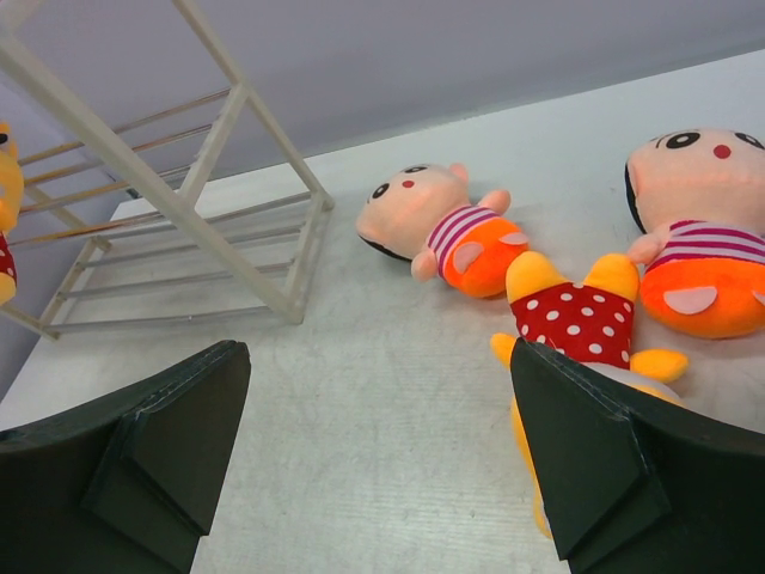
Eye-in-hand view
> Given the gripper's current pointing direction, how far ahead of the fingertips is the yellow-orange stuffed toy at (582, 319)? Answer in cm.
I'd say 11.5cm.
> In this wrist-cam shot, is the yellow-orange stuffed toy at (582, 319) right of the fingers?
yes
